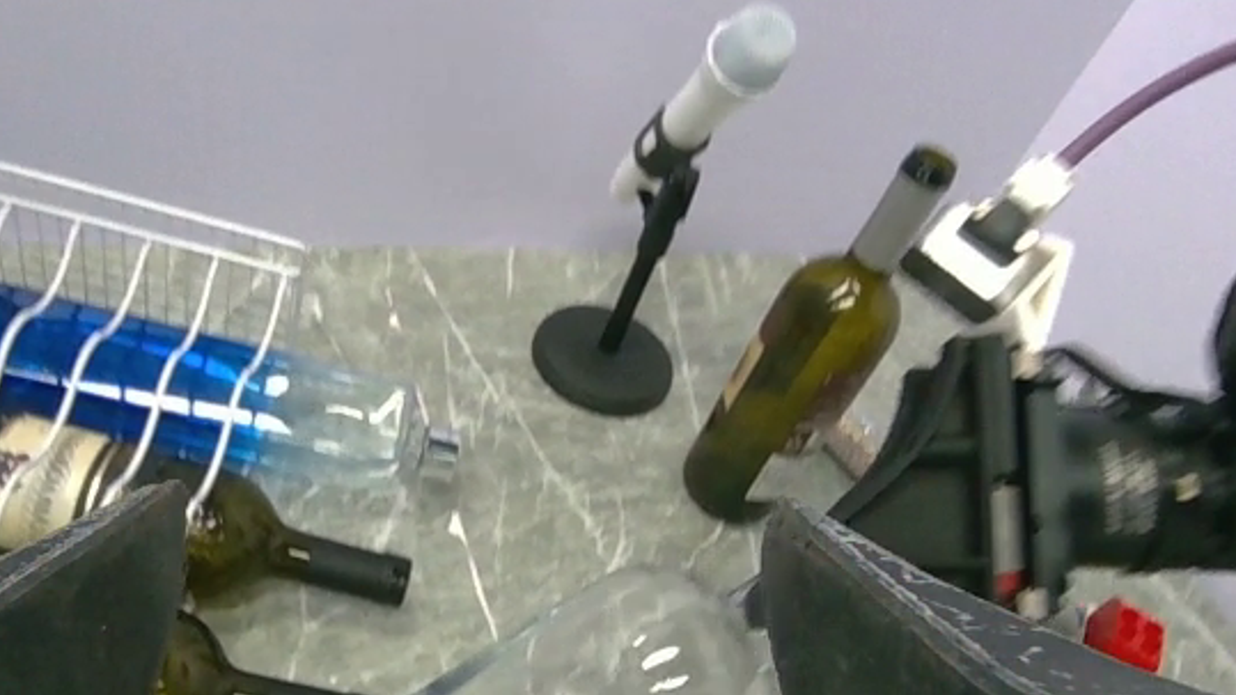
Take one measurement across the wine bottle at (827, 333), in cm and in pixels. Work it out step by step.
Real size ≈ 7.4 cm
Endpoints: (776, 300), (874, 365)
Size in pixels = √((874 - 776)² + (365 - 300)²) = 118 px
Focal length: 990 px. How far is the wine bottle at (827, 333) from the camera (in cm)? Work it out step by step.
Distance = focal length × real size / size in pixels = 990 × 7.4 / 118 = 62.1 cm
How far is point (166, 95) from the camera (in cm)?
68.3
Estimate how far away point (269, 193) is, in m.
0.767
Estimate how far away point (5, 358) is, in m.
0.520
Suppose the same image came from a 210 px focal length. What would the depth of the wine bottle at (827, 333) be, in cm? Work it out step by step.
Distance = focal length × real size / size in pixels = 210 × 7.4 / 118 = 13.2 cm
